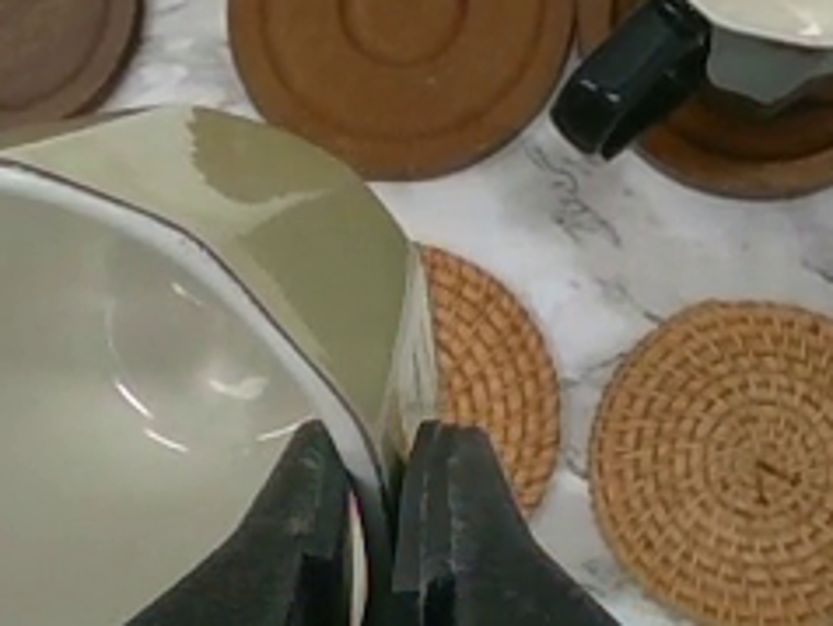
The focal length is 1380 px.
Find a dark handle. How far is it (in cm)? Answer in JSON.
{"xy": [645, 68], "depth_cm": 31.6}
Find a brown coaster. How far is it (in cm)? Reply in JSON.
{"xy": [764, 442], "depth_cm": 40.2}
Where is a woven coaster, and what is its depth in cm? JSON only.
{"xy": [498, 375], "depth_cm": 41.3}
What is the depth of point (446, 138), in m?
0.424
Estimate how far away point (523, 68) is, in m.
0.424
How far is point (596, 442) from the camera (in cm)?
40.9
